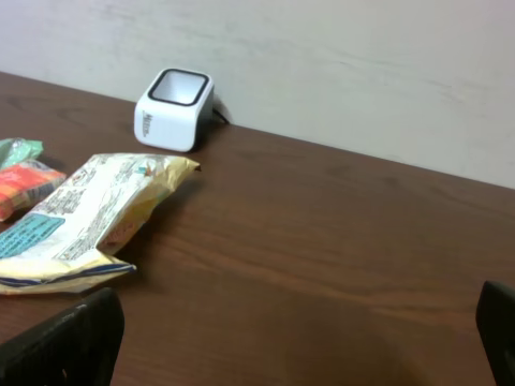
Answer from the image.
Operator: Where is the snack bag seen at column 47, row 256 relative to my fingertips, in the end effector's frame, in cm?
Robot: 17.6 cm to the left / 7.3 cm down / 13.1 cm forward
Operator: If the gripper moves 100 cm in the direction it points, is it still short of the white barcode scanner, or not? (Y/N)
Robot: N
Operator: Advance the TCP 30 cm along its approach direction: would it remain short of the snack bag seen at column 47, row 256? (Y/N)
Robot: N
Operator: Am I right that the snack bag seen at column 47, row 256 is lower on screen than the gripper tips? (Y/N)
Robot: N
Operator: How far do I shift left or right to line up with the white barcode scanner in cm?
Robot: 17.0 cm to the left
